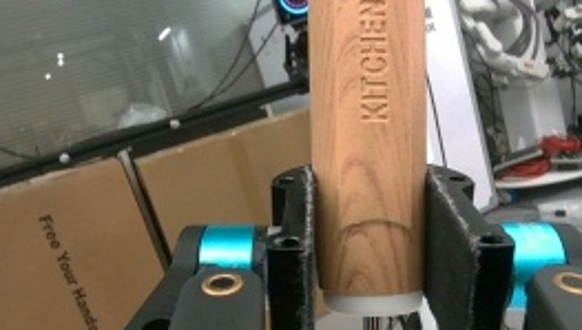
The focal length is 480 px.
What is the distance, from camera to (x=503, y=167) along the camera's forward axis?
2684mm

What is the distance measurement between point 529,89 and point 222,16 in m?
1.74

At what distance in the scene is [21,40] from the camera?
7.573ft

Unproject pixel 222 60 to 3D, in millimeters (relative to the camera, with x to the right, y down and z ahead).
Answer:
(-366, -563, 2678)

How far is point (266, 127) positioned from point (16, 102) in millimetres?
1195

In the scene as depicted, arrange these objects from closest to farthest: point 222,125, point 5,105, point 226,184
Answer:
point 226,184, point 222,125, point 5,105

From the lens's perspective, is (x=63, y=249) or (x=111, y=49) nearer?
(x=63, y=249)

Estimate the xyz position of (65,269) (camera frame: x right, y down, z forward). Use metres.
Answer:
(-0.808, 0.376, 1.757)

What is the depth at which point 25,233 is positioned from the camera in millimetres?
1709

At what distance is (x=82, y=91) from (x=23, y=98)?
0.840 feet

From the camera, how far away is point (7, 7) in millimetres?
2288

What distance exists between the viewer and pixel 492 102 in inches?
110.78

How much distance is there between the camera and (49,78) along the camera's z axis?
2353mm

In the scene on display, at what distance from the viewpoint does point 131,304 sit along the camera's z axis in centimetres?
184.3

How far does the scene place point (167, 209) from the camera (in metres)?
1.89

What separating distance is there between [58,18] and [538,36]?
7.826 ft

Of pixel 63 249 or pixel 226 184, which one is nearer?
pixel 63 249

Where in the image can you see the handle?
(370, 91)
